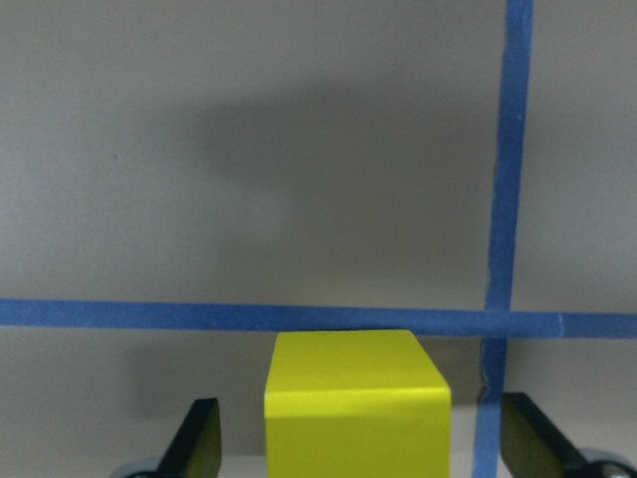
From the fingertips, the distance to the yellow block @ (x=357, y=399) comes to 45 mm.
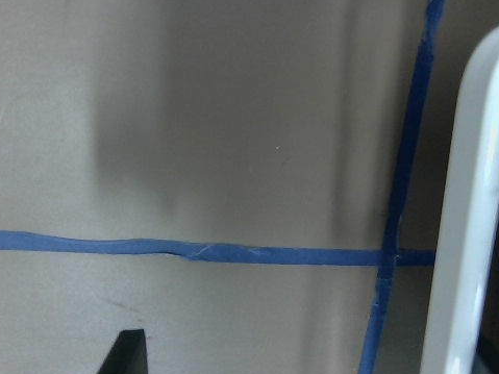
From the fingertips, the distance to the handle @ (x=469, y=226) comes to 68 mm.
